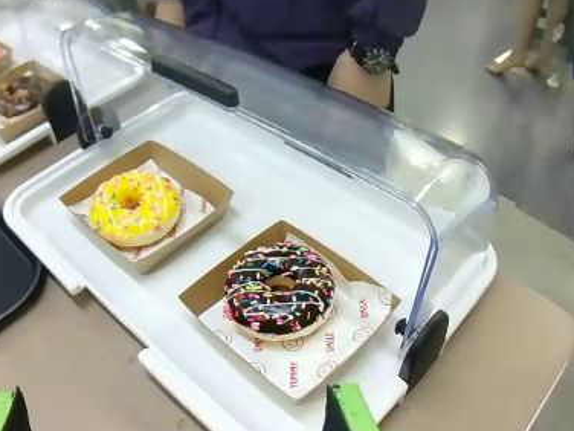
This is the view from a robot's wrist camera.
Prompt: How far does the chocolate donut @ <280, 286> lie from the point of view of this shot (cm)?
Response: ~47.8cm

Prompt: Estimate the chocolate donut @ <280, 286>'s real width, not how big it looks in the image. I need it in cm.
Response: ~9.0cm

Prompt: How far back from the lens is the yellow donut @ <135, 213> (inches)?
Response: ~21.3in

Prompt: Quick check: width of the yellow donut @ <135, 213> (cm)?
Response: ~9.2cm

